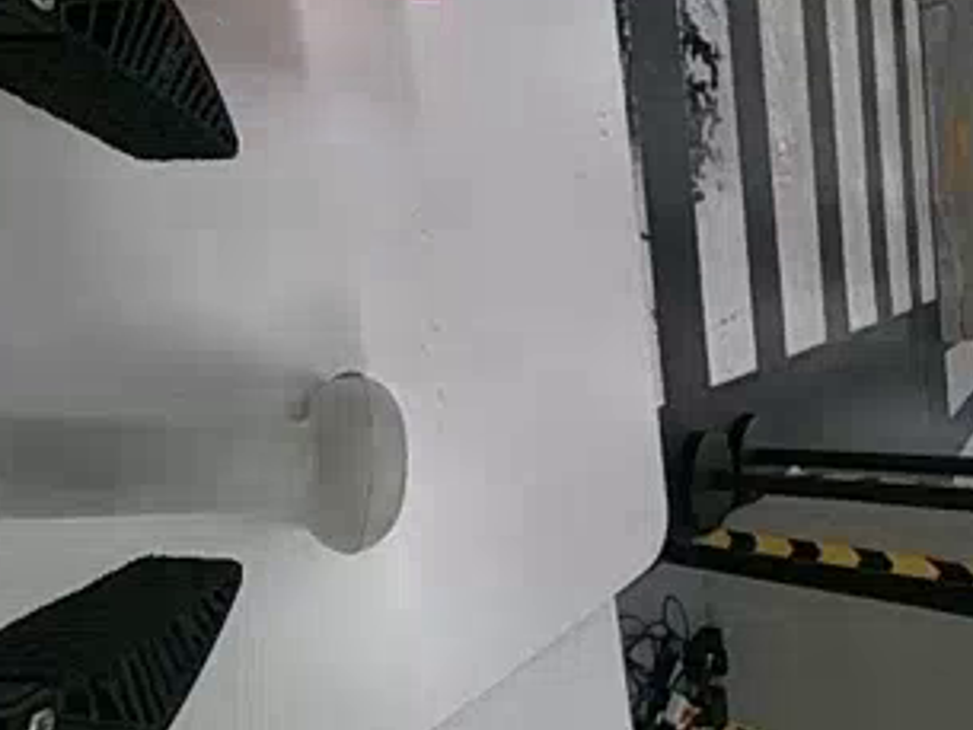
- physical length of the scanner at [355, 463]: 6.5 cm
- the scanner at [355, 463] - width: 3.3 cm
